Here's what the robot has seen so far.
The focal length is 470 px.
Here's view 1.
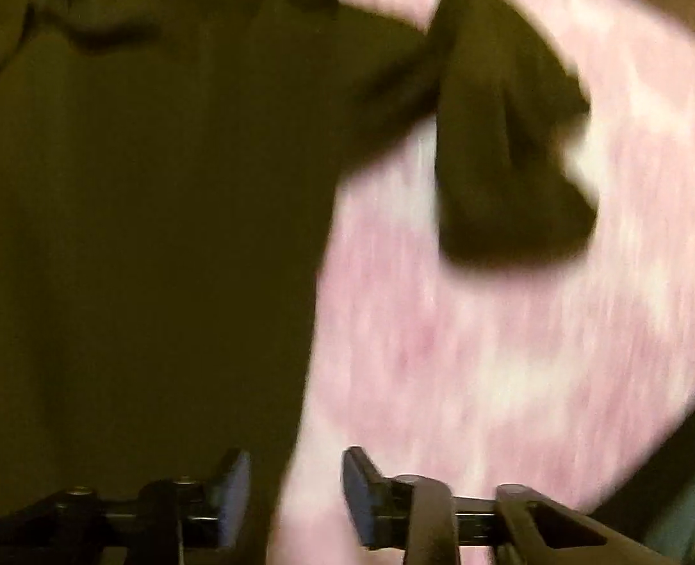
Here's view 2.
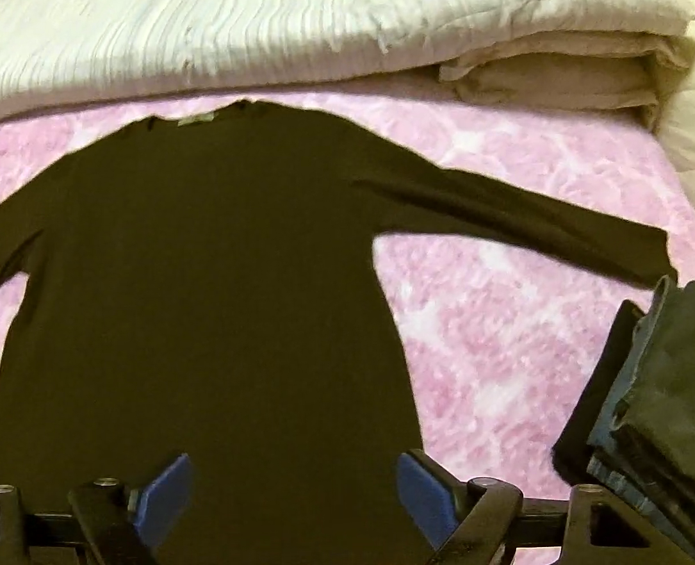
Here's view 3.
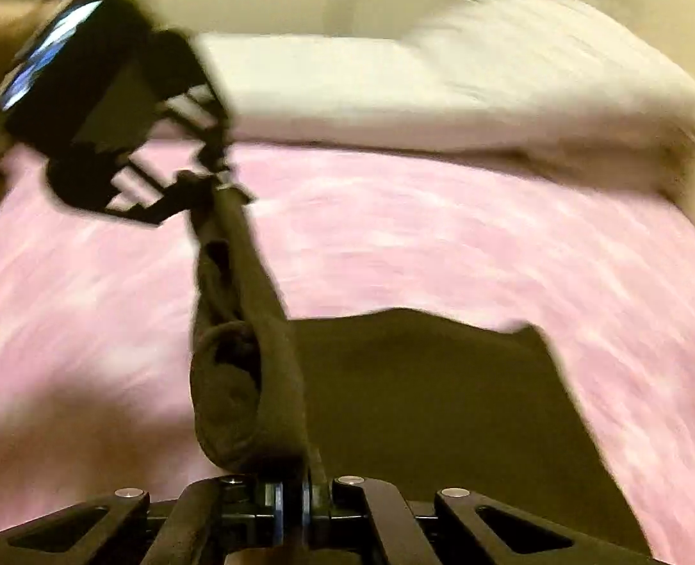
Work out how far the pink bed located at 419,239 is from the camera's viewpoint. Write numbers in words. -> twenty-four inches
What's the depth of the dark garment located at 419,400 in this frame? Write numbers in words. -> sixteen inches
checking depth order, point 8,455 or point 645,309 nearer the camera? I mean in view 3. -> point 8,455
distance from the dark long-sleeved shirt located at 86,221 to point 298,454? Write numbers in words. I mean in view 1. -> eight inches
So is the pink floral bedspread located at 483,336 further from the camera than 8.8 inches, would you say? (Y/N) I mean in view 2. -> Y
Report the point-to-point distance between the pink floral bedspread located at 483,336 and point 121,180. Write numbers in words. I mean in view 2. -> twenty-two inches
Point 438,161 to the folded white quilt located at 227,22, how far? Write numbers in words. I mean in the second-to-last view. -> seventeen inches
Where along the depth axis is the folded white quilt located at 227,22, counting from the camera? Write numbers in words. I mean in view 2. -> twenty-eight inches
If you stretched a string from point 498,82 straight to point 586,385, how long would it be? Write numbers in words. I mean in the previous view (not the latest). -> twenty-one inches
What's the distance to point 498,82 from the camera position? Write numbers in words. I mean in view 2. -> twenty-nine inches
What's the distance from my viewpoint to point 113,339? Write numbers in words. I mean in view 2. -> twenty inches
